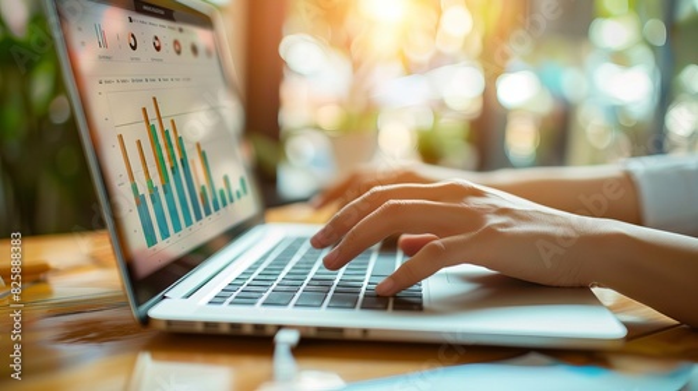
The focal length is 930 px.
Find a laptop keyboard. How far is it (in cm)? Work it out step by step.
Pixel: (317, 282)
Endpoints: (219, 291), (420, 285)
Span in the image = √((420 − 219)² + (291 − 285)²) = 201 px
Actual span ≈ 11.0 cm
Distance = focal length × actual span / span in the image = 930 × 11.0 / 201 = 50.9 cm
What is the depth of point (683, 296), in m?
0.478
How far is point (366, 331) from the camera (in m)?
0.439
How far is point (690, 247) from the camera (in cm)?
49.2
